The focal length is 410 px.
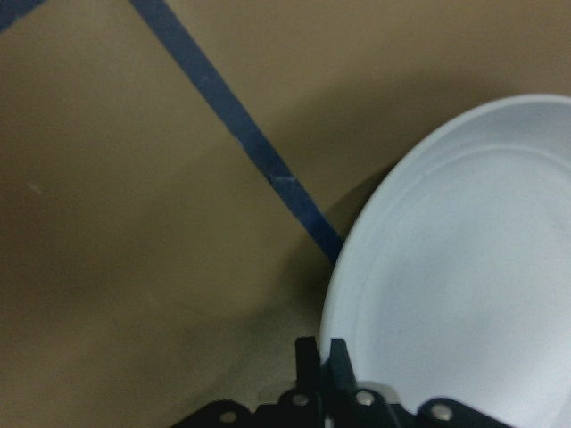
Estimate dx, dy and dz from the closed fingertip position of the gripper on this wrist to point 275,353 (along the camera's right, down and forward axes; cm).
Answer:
(-1.8, 0.8, 3.5)

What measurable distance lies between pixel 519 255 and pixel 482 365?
0.187ft

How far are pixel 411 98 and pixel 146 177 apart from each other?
11.4 centimetres

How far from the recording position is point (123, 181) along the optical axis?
160 millimetres

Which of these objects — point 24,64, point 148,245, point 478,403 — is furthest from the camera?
point 478,403

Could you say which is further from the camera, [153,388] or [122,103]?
[153,388]

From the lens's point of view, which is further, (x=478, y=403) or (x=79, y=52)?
(x=478, y=403)

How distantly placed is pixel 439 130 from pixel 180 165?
10.1cm

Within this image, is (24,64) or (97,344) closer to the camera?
(24,64)

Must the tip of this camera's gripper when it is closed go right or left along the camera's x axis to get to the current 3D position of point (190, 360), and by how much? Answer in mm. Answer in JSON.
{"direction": "left", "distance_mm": 56}

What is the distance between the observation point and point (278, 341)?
0.194 m

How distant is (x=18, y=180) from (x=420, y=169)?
0.506 feet

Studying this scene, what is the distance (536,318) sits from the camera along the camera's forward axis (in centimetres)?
20.7

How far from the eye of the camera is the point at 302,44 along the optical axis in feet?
0.526

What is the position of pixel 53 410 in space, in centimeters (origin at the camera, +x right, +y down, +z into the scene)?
(-10.2, 8.5, 18.0)

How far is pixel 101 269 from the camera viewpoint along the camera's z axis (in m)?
0.168

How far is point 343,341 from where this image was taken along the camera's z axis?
15.3cm

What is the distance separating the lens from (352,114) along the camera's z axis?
17.2cm

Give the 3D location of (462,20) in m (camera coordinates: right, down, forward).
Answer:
(0.072, -0.081, 0.171)

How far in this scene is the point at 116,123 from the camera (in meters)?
0.154

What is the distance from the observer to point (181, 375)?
7.40 inches

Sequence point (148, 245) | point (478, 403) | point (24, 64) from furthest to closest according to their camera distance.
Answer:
point (478, 403), point (148, 245), point (24, 64)

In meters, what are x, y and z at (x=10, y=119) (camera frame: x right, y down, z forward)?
(-0.099, -0.034, 0.147)

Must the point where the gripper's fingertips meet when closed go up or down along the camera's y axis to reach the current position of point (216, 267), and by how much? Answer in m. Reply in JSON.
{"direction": "up", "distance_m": 0.035}

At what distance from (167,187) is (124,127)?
27 millimetres

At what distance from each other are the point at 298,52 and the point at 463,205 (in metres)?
0.096

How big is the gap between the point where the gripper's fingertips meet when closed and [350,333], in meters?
0.021
